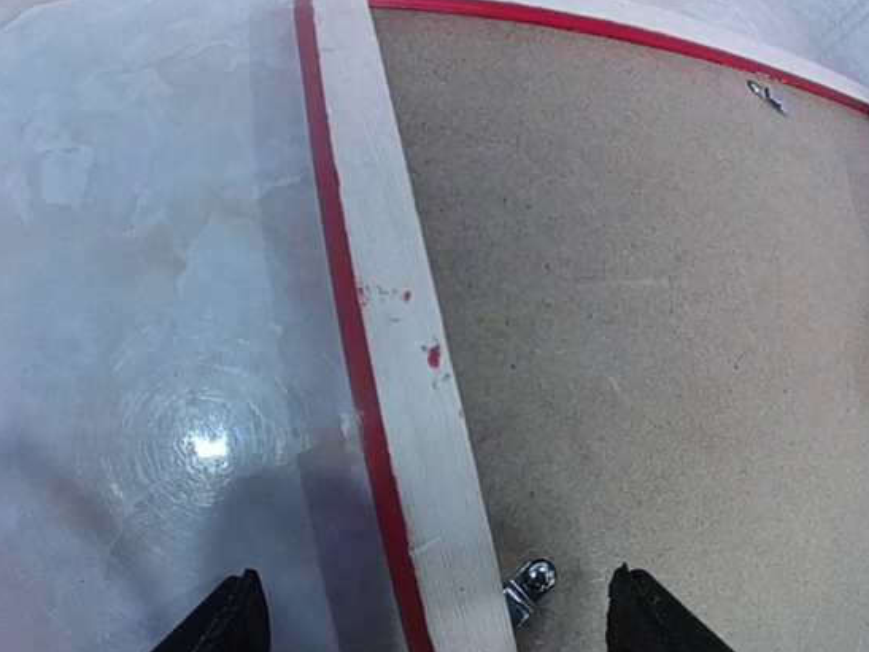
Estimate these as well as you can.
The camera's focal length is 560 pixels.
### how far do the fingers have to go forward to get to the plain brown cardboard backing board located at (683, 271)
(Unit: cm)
7.5 centimeters

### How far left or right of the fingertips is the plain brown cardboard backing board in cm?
7.0 centimeters to the right

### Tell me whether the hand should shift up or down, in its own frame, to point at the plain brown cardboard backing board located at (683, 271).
up

